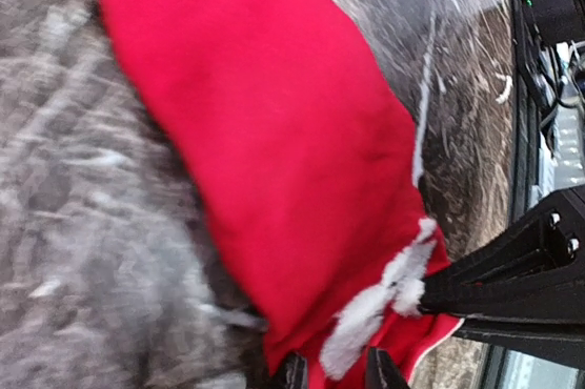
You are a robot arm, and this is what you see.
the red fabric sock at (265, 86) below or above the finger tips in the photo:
above
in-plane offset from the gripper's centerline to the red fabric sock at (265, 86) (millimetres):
left: 19; up: 68
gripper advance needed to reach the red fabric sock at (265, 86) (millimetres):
33
